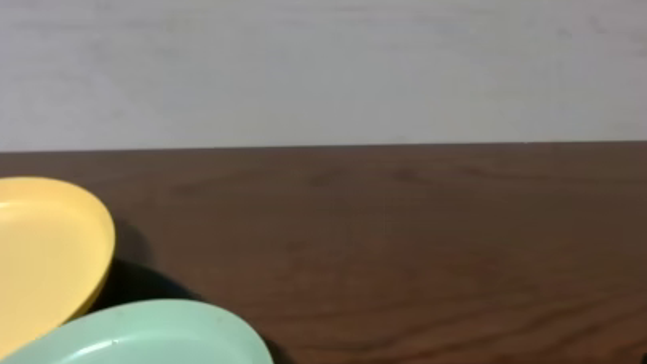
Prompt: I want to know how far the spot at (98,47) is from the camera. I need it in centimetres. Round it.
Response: 57

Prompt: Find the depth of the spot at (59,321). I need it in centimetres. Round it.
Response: 32

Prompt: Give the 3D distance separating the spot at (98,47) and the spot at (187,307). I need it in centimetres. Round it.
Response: 37

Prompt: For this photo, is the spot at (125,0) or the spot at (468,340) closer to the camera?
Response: spot at (468,340)

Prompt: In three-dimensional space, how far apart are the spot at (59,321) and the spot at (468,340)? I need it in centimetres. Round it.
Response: 26

